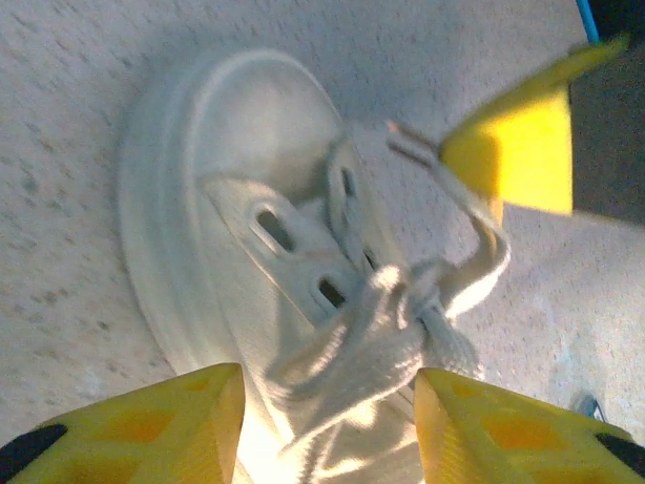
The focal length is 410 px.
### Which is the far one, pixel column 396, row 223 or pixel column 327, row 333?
That would be pixel column 396, row 223.

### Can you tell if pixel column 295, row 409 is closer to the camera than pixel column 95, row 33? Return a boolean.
true

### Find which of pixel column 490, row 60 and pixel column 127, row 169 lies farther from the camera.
Pixel column 490, row 60.

